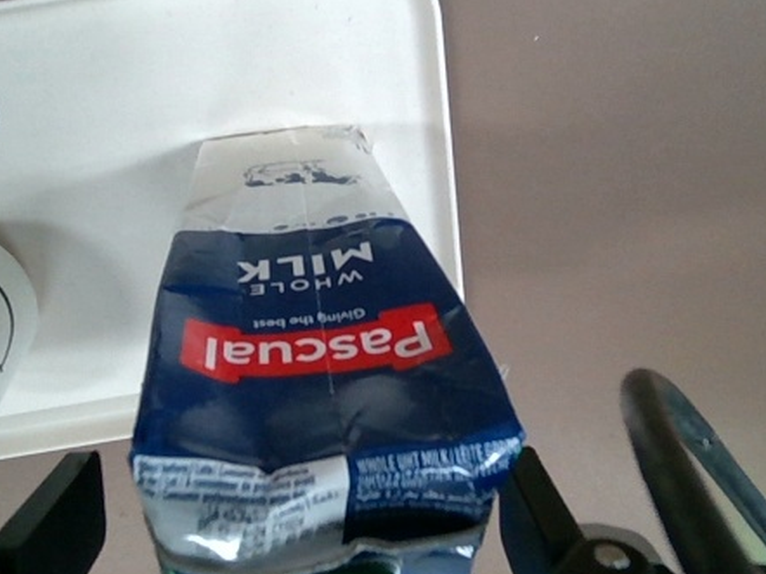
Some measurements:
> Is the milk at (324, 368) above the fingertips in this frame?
yes
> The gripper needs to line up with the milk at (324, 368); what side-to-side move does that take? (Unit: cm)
right 0.6 cm
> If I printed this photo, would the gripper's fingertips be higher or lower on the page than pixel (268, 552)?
higher
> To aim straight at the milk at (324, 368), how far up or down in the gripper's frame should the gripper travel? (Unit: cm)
up 3.1 cm
